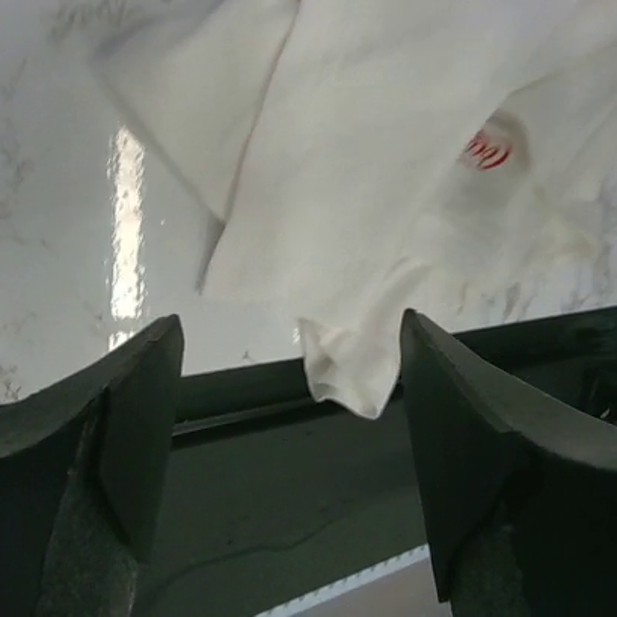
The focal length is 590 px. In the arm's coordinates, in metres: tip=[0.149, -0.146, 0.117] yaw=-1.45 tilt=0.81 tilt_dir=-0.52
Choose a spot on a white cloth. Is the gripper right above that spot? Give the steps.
White cloth: at (319, 107)
Where the gripper would land: (138, 241)
Offset right in the image ≈ 0.090 m
Offset up in the image ≈ 0.053 m
Image right, in the arm's axes = (cos(yaw), sin(yaw)) = (cos(-1.45), sin(-1.45)) = (0.121, -0.993)
Image up, in the arm's axes = (-sin(yaw), cos(yaw)) = (0.993, 0.121)
Move = offset right × image right + offset up × image up = 0.090 × (0.121, -0.993) + 0.053 × (0.993, 0.121) = (0.064, -0.083) m
New position = tip + move = (0.149, -0.146) + (0.064, -0.083) = (0.213, -0.229) m
Length of the move = √(0.064² + (-0.083)²) = 0.105 m
Lined up (within 0.02 m)? 0.105 ≥ 0.02, so no
